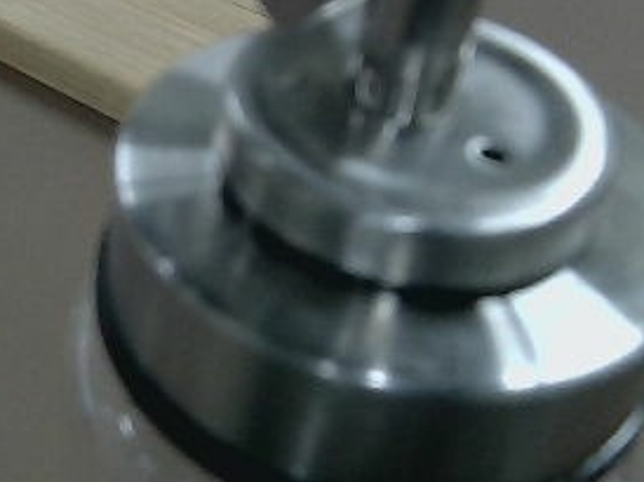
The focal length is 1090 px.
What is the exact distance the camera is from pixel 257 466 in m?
0.090

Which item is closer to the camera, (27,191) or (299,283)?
(299,283)

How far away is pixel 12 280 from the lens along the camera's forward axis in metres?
0.296

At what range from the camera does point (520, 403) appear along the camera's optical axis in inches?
3.33

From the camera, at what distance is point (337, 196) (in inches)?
3.33

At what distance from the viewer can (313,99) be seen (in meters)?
0.092

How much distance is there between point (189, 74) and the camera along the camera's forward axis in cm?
10.1

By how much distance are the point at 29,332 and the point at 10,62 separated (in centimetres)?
12.1

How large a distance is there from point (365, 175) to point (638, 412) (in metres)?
0.033

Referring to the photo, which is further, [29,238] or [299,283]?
[29,238]

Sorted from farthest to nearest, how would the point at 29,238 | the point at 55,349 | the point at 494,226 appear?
the point at 29,238
the point at 55,349
the point at 494,226

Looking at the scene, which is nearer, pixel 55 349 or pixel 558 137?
pixel 558 137

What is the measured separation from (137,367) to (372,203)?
0.086ft

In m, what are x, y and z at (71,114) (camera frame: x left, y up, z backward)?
(0.083, 0.042, -0.353)

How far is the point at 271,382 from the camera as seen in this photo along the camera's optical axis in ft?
0.278

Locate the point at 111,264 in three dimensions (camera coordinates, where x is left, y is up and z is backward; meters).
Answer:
(0.019, -0.002, -0.095)

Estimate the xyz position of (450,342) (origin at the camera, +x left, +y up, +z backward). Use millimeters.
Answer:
(-10, -8, -86)

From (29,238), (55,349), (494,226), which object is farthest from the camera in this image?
(29,238)

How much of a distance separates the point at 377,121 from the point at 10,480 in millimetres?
190

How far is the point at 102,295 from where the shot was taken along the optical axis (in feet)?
0.321

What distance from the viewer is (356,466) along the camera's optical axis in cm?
8.7

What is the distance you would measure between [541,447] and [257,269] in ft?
0.086

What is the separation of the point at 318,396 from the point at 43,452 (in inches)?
7.51
